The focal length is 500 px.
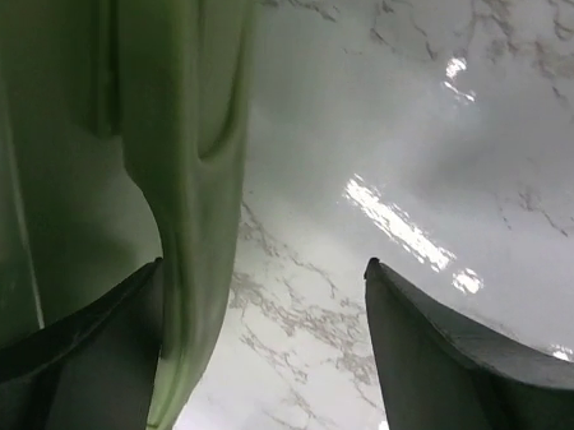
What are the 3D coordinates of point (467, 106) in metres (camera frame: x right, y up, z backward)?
(0.049, 0.030, -0.137)

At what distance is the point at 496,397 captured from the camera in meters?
0.064

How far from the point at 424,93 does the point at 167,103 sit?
0.240ft

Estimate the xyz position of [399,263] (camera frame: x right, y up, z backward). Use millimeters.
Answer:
(41, -18, -185)

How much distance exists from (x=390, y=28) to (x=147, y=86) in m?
0.068

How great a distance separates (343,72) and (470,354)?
0.313ft

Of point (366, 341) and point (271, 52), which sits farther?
point (366, 341)

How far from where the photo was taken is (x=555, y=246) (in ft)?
0.490

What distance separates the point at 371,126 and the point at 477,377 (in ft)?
0.327

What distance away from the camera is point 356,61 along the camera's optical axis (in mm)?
145

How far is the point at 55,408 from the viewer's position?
7.1cm

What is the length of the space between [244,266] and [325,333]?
4.9 centimetres

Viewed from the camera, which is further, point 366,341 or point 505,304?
point 366,341

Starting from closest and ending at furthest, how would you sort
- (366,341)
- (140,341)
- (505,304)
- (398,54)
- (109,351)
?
(109,351), (140,341), (398,54), (505,304), (366,341)

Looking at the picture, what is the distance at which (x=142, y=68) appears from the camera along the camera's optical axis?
108 mm

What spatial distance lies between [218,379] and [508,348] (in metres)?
0.265

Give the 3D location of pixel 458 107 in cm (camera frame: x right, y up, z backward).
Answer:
(4.7, 3.0, -13.9)

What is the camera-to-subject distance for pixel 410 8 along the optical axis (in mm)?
129

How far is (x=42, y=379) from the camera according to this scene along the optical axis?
69mm

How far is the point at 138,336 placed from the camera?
11.5cm

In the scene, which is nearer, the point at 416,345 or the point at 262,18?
the point at 416,345

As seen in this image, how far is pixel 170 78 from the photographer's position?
0.349ft

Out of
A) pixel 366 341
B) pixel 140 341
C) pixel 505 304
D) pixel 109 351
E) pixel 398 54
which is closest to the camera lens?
pixel 109 351
